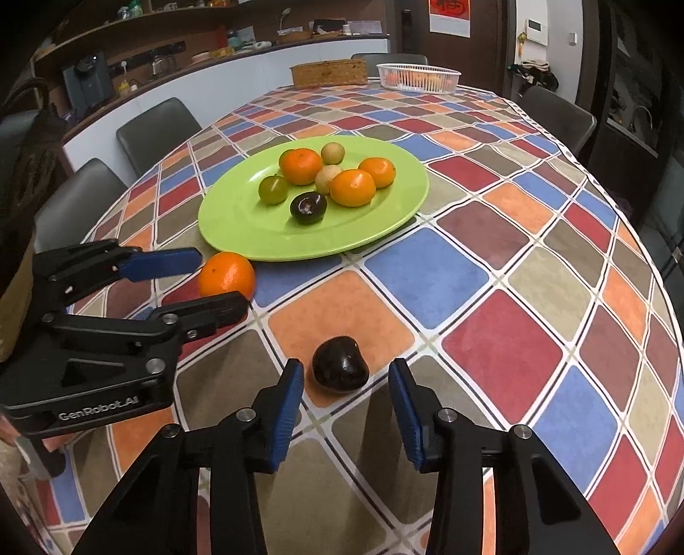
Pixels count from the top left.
Estimate the distance that separates point (186,419) and point (301,188).
A. 99.1 centimeters
B. 22.4 centimeters
C. 47.1 centimeters
D. 208.7 centimeters
B.

Point (298,481) or point (186,419), farther from camera?
A. point (186,419)
B. point (298,481)
A.

If I'm looking through this camera, how far away is point (370,352)?
A. 14.6 centimeters
B. 6.7 centimeters
A.

In three-dimensional space, how far apart are point (370,352) and point (298,481)?
A. 8.2 centimeters
B. 3.8 centimeters
A.

How big is the depth gap between point (354,185) and point (463,405)?
A. 3.7 centimeters
B. 16.3 centimeters
C. 7.8 centimeters
C.

Could you estimate how far point (301,188) is from the camera?
A. 24.5 centimeters
B. 11.3 centimeters
A.

Camera distance of point (269,426)?
A. 14.1 centimeters
B. 3.8 centimeters
C. 7.3 centimeters
C.

